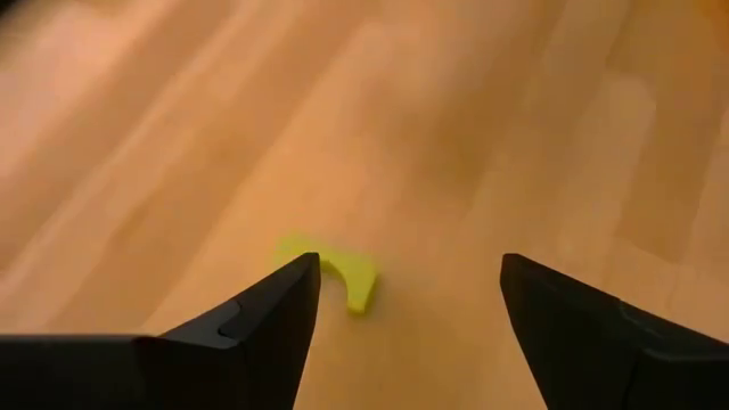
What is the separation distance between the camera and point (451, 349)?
0.729 feet

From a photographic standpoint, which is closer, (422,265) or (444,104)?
(422,265)

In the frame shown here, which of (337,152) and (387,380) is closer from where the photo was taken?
(387,380)

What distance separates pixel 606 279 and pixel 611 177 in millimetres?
75

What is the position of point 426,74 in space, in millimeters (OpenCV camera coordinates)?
(45, -103, 281)

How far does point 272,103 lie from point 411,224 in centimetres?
13.4

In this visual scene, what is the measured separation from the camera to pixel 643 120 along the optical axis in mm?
277

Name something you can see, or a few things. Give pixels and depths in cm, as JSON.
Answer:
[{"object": "yellow-green wooden arch block", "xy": [330, 265], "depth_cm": 23.0}]

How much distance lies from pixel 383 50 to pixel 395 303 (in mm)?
191

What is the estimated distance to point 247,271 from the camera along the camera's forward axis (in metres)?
0.231

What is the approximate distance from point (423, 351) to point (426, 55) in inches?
8.51

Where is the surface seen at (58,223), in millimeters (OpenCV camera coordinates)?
(-200, 10, 236)

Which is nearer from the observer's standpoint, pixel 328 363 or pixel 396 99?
pixel 328 363

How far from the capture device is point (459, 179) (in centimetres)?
25.6

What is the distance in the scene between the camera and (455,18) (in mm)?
299

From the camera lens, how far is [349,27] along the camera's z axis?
29.2 centimetres

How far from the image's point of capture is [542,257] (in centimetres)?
24.1

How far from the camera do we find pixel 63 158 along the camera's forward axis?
24.9 centimetres
